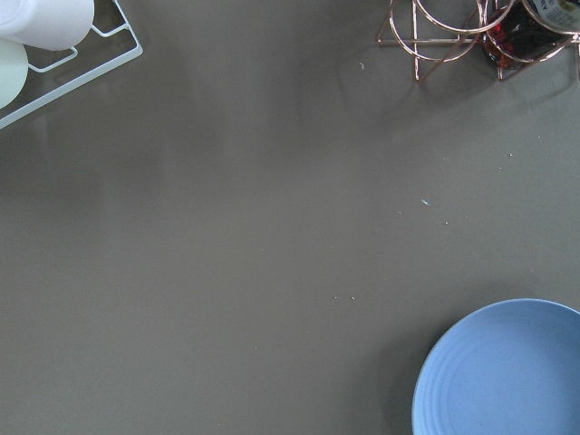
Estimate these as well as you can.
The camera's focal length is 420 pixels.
**Compute the depth of the blue-lavender plate in camera coordinates. [m] Format: JSON**
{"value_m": 0.431}

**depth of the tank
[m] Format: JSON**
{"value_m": null}

